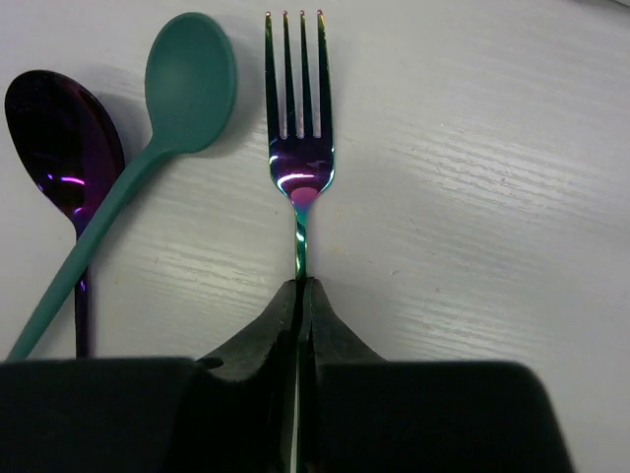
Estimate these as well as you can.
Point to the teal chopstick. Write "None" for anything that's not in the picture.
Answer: None
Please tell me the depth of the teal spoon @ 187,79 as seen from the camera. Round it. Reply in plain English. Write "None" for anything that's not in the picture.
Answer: The depth of the teal spoon @ 187,79 is 5 in.
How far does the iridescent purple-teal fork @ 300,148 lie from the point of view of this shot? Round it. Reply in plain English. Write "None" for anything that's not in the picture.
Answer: The picture puts the iridescent purple-teal fork @ 300,148 at a depth of 6 in.
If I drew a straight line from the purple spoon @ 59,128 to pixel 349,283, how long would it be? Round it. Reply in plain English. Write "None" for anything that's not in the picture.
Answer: Straight-line distance, the purple spoon @ 59,128 to pixel 349,283: 5 in.
